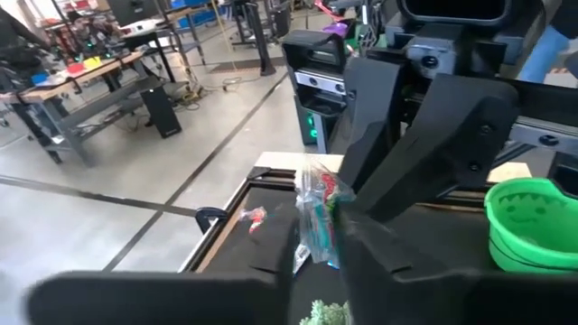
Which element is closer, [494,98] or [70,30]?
[494,98]

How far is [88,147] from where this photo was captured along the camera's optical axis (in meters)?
3.622

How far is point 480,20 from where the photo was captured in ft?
0.399

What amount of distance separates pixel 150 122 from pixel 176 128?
62.9 cm

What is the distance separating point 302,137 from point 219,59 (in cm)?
375.8

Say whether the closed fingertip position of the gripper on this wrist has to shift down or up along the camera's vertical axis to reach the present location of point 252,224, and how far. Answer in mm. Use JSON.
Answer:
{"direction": "down", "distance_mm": 135}

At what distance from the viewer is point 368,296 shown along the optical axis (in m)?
0.070

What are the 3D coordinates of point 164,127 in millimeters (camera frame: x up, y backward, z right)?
(437, -3435, -1485)

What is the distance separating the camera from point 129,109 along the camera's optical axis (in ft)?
11.970

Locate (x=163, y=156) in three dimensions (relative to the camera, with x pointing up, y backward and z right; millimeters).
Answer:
(86, -3080, -1351)

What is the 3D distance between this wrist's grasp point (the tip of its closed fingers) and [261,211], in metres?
0.680

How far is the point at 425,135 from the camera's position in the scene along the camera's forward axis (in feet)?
0.371

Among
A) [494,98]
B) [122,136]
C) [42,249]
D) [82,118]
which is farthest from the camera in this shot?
[122,136]

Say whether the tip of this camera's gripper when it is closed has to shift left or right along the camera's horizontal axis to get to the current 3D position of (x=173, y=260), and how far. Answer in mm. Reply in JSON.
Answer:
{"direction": "left", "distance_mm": 769}

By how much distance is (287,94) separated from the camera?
12.410ft

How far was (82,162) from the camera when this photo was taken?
131.71 inches

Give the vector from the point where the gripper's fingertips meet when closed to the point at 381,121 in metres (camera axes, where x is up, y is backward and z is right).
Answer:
(0.038, -0.015, 0.028)

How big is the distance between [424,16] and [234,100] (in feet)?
13.081

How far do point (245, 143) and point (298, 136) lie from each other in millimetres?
550

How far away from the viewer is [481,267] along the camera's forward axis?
54.6 centimetres

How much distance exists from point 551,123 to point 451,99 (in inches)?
1.61

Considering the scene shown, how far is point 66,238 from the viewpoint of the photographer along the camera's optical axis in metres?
2.291

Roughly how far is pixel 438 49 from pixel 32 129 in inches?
169.74

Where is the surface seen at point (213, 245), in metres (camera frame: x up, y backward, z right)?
(-0.201, -0.730, -0.193)

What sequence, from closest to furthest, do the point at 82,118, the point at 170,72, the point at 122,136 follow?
1. the point at 82,118
2. the point at 122,136
3. the point at 170,72

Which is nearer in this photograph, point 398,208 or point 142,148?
point 398,208
